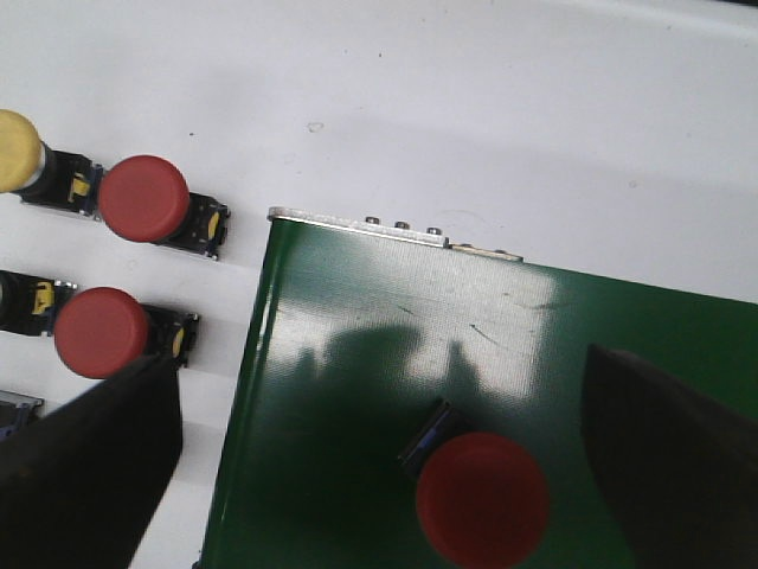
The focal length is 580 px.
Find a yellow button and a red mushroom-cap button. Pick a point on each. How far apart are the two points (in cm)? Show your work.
Yellow button: at (19, 139), depth: about 25.1 cm
Red mushroom-cap button: at (101, 331), depth: about 24.0 cm
Offset in the image plane: about 9.0 cm
Depth offset = 25.1 - 24.0 = 1.1 cm
Straight-line distance = sqrt(offset in the image plane^2 + depth offset^2) = sqrt(9.0^2 + 1.1^2) = 9.1 cm
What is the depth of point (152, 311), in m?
0.277
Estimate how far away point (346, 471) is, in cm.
23.6
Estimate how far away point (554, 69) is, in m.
0.335
